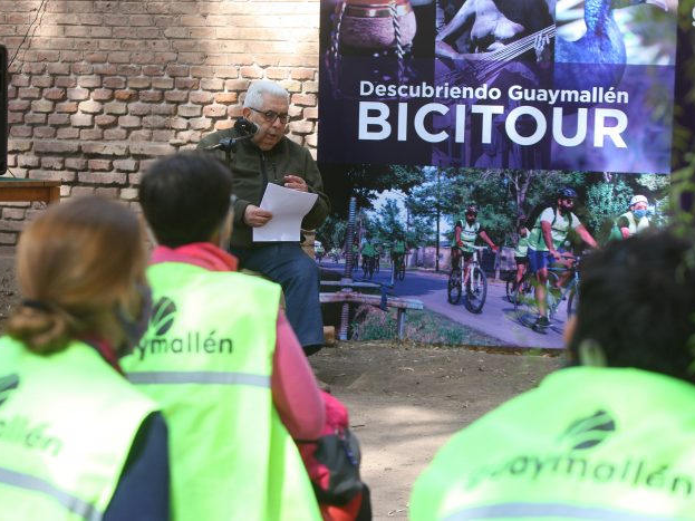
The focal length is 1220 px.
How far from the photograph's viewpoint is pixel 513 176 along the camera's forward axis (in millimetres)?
8154

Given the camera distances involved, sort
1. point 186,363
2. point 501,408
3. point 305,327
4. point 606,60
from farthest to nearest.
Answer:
point 606,60, point 305,327, point 186,363, point 501,408

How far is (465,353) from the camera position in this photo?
825cm

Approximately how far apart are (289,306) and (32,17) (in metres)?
3.85

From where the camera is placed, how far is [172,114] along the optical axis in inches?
345

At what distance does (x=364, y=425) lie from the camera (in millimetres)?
6390

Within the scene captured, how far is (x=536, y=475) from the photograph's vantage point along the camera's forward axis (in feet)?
5.06

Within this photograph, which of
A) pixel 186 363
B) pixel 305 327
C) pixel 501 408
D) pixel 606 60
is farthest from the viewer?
pixel 606 60

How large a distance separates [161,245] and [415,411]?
437cm

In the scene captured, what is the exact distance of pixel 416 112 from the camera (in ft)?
26.9

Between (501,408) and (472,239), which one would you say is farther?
(472,239)

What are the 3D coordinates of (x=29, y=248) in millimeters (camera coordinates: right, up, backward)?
(-499, 19, -1917)

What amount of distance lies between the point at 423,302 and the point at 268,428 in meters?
5.98

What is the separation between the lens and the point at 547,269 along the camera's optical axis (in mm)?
8183

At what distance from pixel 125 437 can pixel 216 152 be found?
15.4 ft

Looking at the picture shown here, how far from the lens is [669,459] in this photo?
152 centimetres

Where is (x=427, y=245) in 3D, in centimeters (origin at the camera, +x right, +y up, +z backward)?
(55, 10, -833)

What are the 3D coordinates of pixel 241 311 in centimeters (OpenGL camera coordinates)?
(-21, -10, -243)

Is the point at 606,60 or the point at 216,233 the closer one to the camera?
the point at 216,233

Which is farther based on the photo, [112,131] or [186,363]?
[112,131]

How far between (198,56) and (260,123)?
242 centimetres

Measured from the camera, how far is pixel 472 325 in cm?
827

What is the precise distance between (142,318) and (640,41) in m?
0.99
